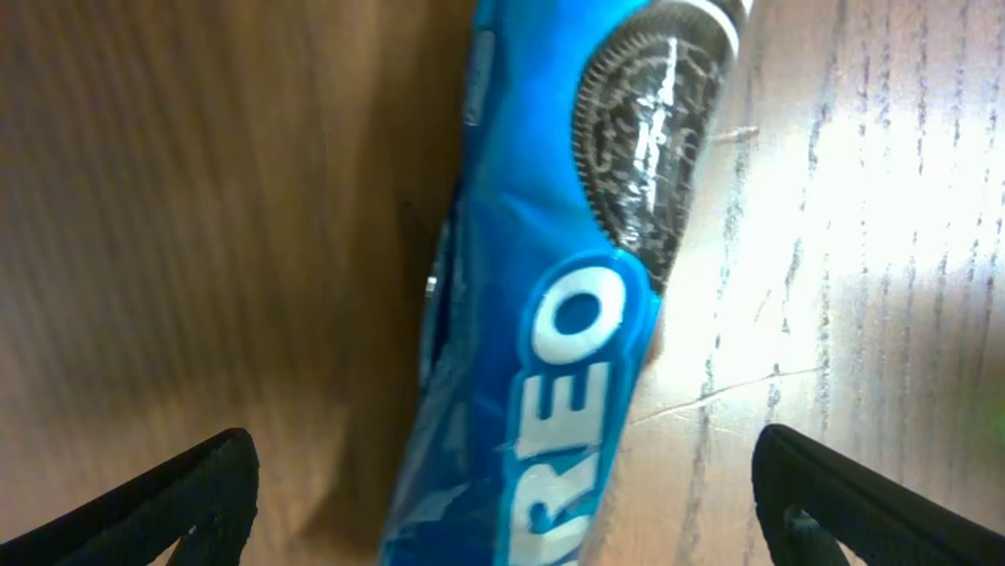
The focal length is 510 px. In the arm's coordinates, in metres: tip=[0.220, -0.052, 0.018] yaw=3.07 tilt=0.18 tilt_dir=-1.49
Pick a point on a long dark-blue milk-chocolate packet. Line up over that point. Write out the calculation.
Long dark-blue milk-chocolate packet: at (599, 71)
Going straight down, the gripper lands at: (496, 468)
Offset right in the picture ≈ 0.013 m
Offset up in the picture ≈ 0.067 m
Picture right, in the arm's axes = (cos(yaw), sin(yaw)) = (cos(3.07), sin(3.07)) = (-0.997, 0.072)
Picture up, in the arm's axes = (-sin(yaw), cos(yaw)) = (-0.072, -0.997)
Move = offset right × picture right + offset up × picture up = 0.013 × (-0.997, 0.072) + 0.067 × (-0.072, -0.997) = (-0.018, -0.066) m
Goal = tip + move = (0.220, -0.052) + (-0.018, -0.066) = (0.202, -0.118) m
Distance to move = √((-0.018)² + (-0.066)²) = 0.068 m
Lined up already (within 0.02 m)? 0.068 ≥ 0.02, so no
